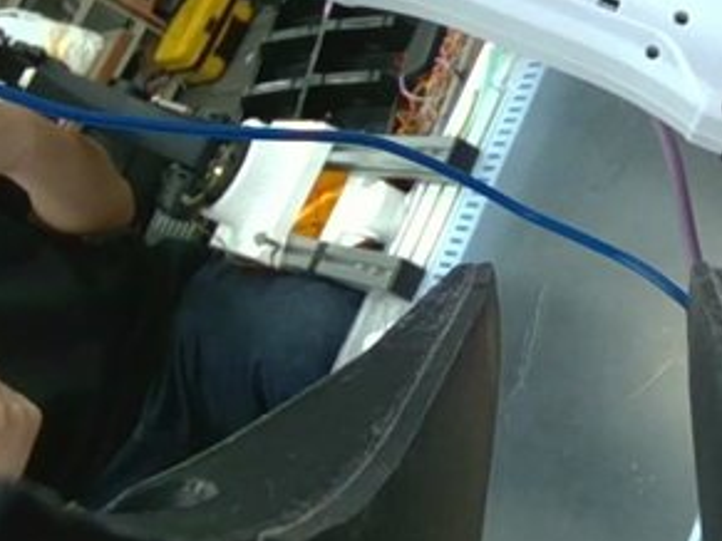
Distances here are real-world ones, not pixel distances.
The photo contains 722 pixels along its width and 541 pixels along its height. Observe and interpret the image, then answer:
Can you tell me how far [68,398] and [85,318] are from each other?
82 mm

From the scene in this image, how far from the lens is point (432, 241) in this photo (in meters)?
0.90

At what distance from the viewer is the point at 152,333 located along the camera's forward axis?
124.9 centimetres

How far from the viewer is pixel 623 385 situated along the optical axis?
2.063 feet

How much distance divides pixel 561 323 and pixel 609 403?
0.09 metres

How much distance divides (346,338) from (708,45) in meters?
0.61

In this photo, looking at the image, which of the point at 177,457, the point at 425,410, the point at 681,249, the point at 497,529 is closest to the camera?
the point at 425,410

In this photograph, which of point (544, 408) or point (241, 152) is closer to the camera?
point (544, 408)

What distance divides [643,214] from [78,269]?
72.6 cm

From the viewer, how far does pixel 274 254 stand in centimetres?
108.7

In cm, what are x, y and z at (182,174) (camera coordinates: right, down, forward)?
(-17.2, -9.9, 113.2)

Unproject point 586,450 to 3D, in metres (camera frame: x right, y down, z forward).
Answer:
(0.135, 0.107, 0.636)

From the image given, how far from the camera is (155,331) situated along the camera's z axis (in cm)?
125.0

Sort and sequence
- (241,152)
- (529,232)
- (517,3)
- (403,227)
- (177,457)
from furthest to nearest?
(177,457) > (241,152) > (403,227) > (529,232) > (517,3)

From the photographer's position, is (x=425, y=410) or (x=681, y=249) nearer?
(x=425, y=410)

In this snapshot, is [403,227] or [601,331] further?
[403,227]

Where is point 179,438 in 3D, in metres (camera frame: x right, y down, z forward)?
(-0.179, 0.171, 1.211)

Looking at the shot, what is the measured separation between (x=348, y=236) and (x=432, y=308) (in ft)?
3.03

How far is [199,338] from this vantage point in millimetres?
1185

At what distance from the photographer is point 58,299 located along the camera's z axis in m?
1.20

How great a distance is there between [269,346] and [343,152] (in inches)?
7.81

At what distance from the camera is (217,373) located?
1152 mm

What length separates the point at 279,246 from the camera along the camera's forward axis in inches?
42.49
